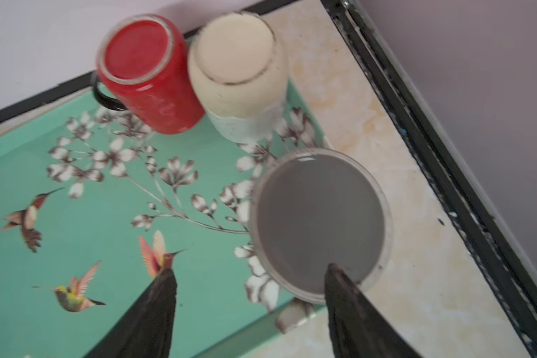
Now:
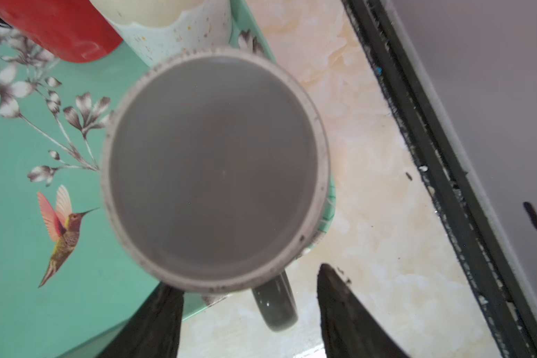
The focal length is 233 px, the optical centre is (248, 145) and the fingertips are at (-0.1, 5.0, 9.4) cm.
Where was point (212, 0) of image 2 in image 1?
[282, 97]
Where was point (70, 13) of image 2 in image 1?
[177, 105]
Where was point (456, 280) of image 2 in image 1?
[497, 316]
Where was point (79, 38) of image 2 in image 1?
[177, 121]
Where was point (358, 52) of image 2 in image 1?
[386, 120]
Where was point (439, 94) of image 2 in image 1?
[458, 148]
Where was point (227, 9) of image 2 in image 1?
[284, 96]
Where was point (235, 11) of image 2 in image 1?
[289, 95]
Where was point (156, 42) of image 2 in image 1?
[241, 125]
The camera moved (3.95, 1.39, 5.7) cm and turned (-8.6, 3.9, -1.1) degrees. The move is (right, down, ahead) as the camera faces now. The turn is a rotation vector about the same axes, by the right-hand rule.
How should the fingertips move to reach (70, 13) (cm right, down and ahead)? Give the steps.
Match in image 1: (177, 105)
Lens distortion: small
Corrected for the turn = (177, 105) rotated by (8.6, -3.9, 1.1) degrees = (157, 65)
Parallax in x = 157 - 70 = 87 px
Pixels from centre = 157 - 248 = -91 px
Depth = (focal length * move right - pixels from centre * move ahead) / parallax = (233 * 3.95 - (-91) * 5.7) / 87 = (920.35 - (-518.7)) / 87 = 1439.05 / 87 = 16.5 cm
Right of the camera: about -12.6 cm
Down from the camera: about -8.7 cm
From the fingertips = (right, down, depth) - fingertips = (-12.6, -8.7, 16.5) - (-0.1, 5.0, 9.4) = (-12.5, -13.7, 7.1) cm
If I closed now, would that point be between the fingertips? no
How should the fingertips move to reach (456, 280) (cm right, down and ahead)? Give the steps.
Match in image 1: (497, 316)
Lens distortion: small, but non-square pixels can throw off triangulation
Estimated depth: about 17.5 cm
Right of the camera: about 15.6 cm
Down from the camera: about 9.5 cm
From the fingertips = (right, down, depth) - fingertips = (15.6, 9.5, 17.5) - (-0.1, 5.0, 9.4) = (15.7, 4.5, 8.1) cm
If I closed now, would that point be between the fingertips? no
